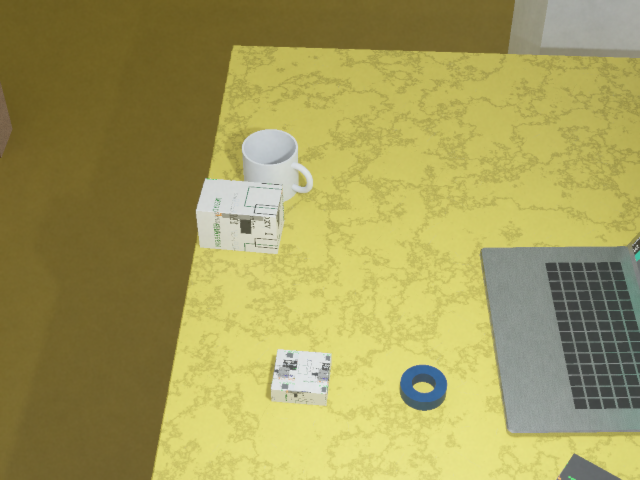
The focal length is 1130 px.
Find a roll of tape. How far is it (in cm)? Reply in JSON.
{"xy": [419, 397], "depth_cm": 148.6}
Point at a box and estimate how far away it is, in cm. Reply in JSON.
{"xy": [301, 377], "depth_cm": 149.9}
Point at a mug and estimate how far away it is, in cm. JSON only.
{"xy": [270, 153], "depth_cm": 180.8}
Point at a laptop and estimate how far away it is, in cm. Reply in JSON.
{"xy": [566, 338], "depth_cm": 156.3}
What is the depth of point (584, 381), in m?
1.51
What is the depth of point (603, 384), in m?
1.51
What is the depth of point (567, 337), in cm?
156.4
